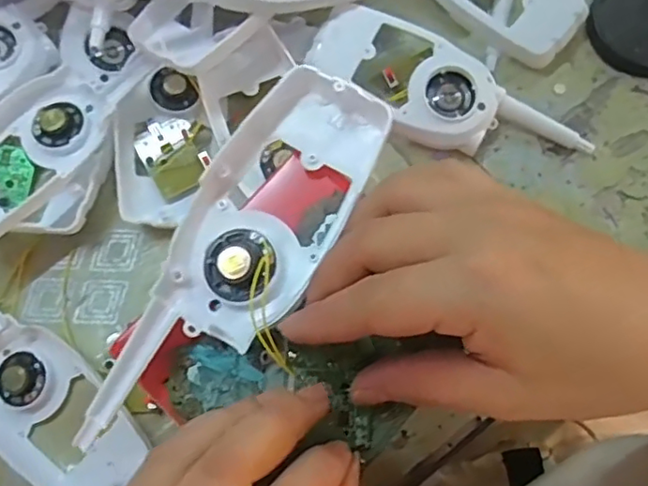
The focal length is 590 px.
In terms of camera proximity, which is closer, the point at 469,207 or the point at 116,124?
the point at 469,207

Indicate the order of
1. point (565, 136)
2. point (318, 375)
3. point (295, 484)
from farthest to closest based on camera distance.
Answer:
point (565, 136)
point (318, 375)
point (295, 484)

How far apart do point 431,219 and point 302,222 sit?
0.234 feet

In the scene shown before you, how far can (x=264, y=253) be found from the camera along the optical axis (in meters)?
0.23

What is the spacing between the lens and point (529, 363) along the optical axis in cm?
17.0

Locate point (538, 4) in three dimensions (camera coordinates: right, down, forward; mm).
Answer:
(123, -137, 332)

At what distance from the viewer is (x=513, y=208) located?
18.4 centimetres

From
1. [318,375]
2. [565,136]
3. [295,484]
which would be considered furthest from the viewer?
[565,136]

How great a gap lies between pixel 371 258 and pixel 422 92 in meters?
0.16

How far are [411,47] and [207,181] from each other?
178 mm

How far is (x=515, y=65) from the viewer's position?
0.35m

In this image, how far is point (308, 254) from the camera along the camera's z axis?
238mm

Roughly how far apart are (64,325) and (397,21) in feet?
0.83

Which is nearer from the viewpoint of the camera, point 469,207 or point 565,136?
point 469,207

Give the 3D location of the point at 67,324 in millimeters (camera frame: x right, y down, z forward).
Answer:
(-142, 45, 339)

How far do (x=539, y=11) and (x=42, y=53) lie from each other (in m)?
0.29

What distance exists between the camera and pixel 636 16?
1.123ft

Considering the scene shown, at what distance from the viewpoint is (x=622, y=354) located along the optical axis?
0.16m

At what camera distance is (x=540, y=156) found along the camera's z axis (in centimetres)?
33.4

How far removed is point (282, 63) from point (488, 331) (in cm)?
23.7

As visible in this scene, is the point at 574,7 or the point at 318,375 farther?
the point at 574,7

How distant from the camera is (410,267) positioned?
0.18 meters

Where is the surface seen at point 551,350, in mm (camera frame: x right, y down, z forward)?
(65, 31, 166)
